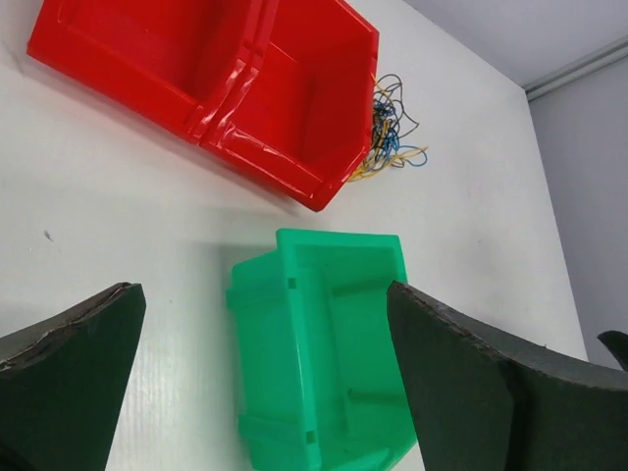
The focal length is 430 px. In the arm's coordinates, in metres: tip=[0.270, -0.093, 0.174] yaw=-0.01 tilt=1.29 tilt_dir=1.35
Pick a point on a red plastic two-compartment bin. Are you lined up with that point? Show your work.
Red plastic two-compartment bin: pixel (245, 73)
Spot straight below the gripper: (123, 335)
Offset right in the picture ≈ 0.038 m
Offset up in the picture ≈ 0.167 m
Picture right, in the arm's axes = (cos(yaw), sin(yaw)) = (cos(-0.01), sin(-0.01)) = (1.000, -0.010)
Picture up, in the arm's axes = (-sin(yaw), cos(yaw)) = (0.010, 1.000)
Move = offset right × picture right + offset up × picture up = 0.038 × (1.000, -0.010) + 0.167 × (0.010, 1.000) = (0.040, 0.167) m
Target = tip + move = (0.270, -0.093) + (0.040, 0.167) = (0.310, 0.074) m
Length of the move = √(0.040² + 0.167²) = 0.172 m
Lined up (within 0.02 m)? 0.172 ≥ 0.02, so no
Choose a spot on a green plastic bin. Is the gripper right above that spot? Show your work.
Green plastic bin: pixel (291, 421)
Spot straight below the gripper: (123, 335)
Offset right in the picture ≈ 0.089 m
Offset up in the picture ≈ -0.050 m
Picture right, in the arm's axes = (cos(yaw), sin(yaw)) = (cos(-0.01), sin(-0.01)) = (1.000, -0.010)
Picture up, in the arm's axes = (-sin(yaw), cos(yaw)) = (0.010, 1.000)
Move = offset right × picture right + offset up × picture up = 0.089 × (1.000, -0.010) + (-0.050) × (0.010, 1.000) = (0.088, -0.051) m
Target = tip + move = (0.270, -0.093) + (0.088, -0.051) = (0.358, -0.144) m
Length of the move = √(0.088² + (-0.051)²) = 0.102 m
Lined up (within 0.02 m)? 0.102 ≥ 0.02, so no
